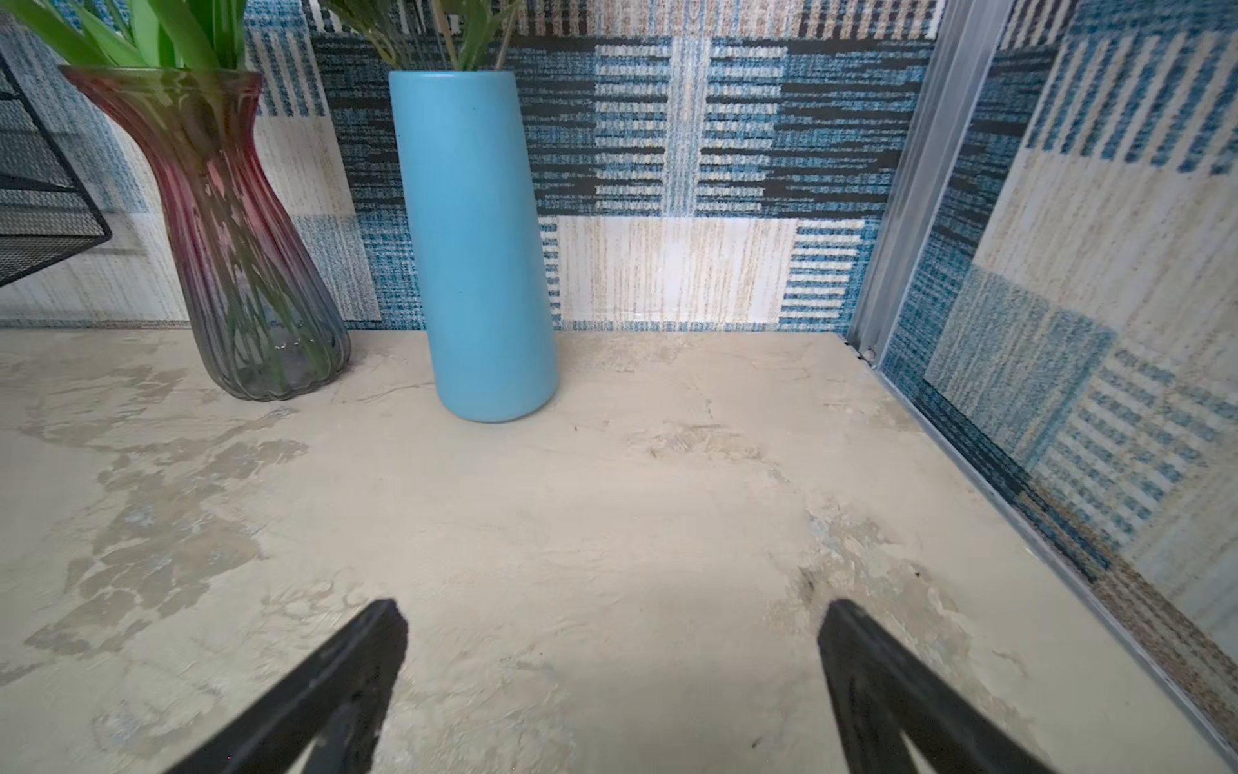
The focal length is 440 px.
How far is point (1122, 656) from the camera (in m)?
0.21
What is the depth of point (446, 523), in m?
0.27
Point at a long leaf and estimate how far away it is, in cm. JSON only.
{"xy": [195, 52], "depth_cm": 26.7}
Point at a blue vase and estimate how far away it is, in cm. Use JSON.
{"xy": [471, 202], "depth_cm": 27.3}
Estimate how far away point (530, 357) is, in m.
0.33
